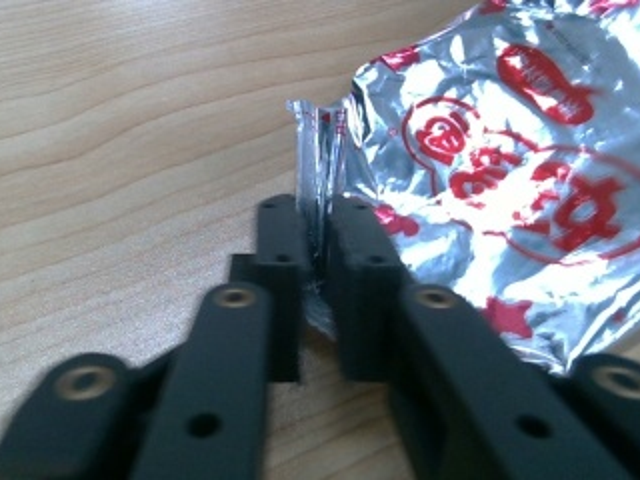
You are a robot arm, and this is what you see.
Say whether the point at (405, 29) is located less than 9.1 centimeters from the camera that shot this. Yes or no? no
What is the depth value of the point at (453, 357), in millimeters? 64 millimeters
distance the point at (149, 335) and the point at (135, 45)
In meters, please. 0.100 meters
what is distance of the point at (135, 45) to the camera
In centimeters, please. 13.9 centimeters
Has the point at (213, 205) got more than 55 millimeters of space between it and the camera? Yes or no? yes
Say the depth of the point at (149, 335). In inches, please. 3.9 inches
